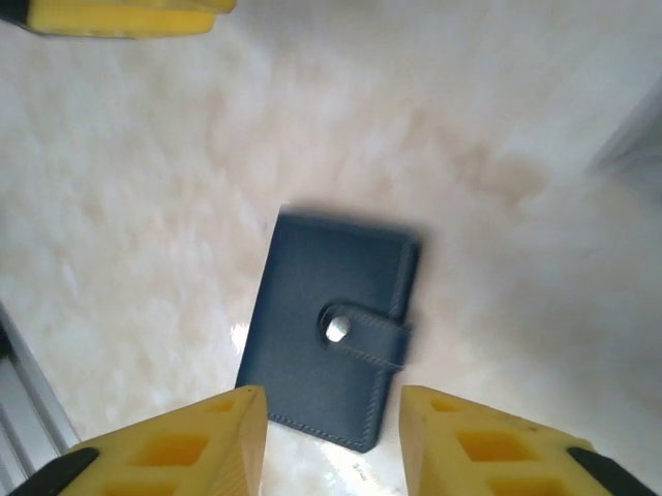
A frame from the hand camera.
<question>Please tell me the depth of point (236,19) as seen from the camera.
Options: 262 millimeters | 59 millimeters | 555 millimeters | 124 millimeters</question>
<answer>262 millimeters</answer>
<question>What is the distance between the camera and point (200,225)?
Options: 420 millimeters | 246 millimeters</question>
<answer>246 millimeters</answer>
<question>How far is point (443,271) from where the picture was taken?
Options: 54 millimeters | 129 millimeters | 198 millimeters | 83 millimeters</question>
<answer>198 millimeters</answer>
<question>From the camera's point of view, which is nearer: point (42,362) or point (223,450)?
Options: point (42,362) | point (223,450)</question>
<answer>point (223,450)</answer>
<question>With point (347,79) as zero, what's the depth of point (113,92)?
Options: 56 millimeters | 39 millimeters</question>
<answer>56 millimeters</answer>
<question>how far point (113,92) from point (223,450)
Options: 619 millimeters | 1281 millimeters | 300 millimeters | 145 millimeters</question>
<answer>300 millimeters</answer>
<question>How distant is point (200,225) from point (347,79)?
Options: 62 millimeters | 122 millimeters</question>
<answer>122 millimeters</answer>
